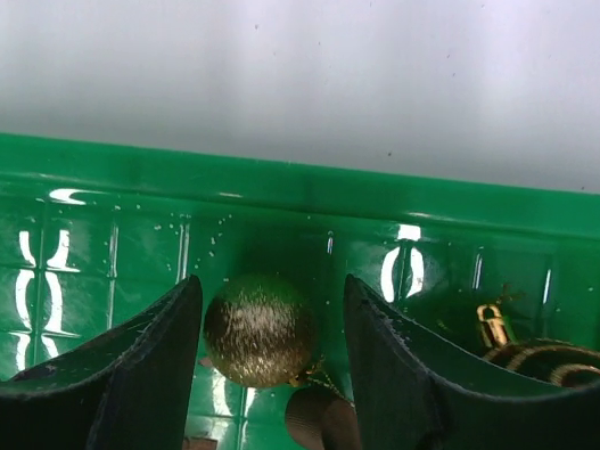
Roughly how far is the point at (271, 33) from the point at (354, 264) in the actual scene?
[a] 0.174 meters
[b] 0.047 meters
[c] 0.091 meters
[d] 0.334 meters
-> c
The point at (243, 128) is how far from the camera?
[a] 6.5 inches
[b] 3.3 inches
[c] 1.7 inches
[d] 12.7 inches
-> a
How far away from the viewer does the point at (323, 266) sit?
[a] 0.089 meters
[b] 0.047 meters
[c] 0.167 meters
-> c
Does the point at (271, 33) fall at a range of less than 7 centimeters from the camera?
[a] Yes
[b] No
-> b
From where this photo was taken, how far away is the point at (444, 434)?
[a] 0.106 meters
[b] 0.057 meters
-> b
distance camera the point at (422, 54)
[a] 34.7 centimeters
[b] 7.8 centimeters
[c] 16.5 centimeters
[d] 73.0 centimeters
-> c
